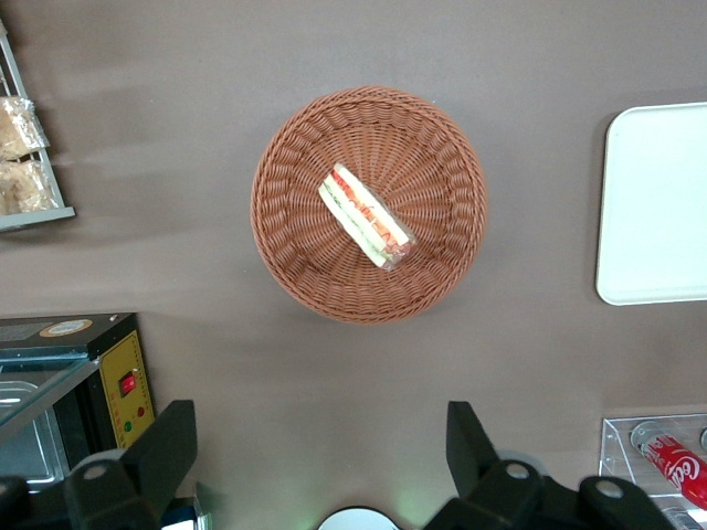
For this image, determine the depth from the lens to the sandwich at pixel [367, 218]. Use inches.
Roughly 19.3 inches.
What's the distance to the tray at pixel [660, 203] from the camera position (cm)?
57.4 centimeters from the camera.
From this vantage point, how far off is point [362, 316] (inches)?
I'd estimate 22.4 inches.
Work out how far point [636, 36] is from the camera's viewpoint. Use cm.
52.6 centimeters.
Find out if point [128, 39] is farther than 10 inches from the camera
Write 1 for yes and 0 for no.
1
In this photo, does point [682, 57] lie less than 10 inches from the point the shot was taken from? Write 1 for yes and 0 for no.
0
